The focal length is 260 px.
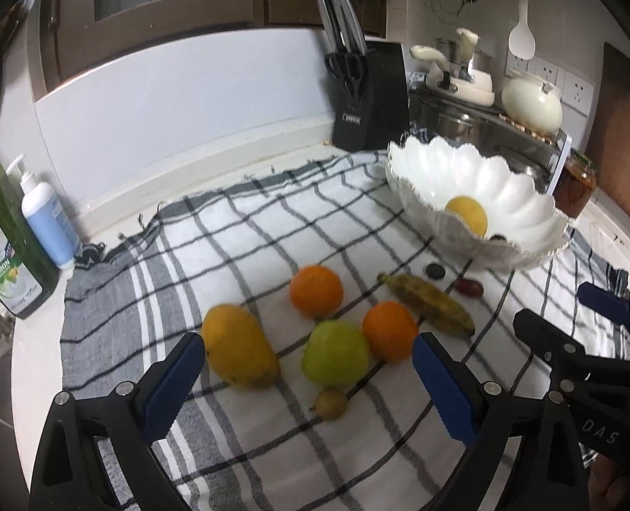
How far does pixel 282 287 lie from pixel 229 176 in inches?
9.86

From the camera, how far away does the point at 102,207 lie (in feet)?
0.980

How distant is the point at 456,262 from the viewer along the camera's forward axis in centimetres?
26.8

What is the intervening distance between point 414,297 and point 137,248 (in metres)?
0.318

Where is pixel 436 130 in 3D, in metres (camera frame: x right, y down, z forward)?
(0.277, -0.286, 0.499)

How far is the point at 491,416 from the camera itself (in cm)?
5.0

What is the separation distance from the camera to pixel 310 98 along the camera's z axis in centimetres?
44.7

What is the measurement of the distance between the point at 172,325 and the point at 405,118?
0.541 meters

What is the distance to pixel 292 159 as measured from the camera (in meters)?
0.447

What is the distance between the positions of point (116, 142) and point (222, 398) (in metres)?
0.372

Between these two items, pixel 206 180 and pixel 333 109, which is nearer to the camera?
pixel 206 180

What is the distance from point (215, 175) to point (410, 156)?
0.320m

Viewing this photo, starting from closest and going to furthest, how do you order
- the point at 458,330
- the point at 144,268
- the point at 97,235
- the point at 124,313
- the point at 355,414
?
the point at 355,414 → the point at 458,330 → the point at 124,313 → the point at 144,268 → the point at 97,235

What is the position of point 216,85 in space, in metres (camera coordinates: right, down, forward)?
(-0.153, -0.270, 0.326)

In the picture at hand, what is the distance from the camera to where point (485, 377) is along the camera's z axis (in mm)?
171

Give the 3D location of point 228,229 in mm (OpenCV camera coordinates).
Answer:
(-107, -33, 307)

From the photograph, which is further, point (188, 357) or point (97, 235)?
point (97, 235)

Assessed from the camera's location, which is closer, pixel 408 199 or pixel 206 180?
pixel 408 199

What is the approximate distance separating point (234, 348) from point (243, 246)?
0.142m

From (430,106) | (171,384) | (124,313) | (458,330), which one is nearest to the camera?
(171,384)

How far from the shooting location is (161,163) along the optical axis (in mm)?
344

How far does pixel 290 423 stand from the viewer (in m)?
0.156

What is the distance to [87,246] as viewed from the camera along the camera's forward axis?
25.4cm
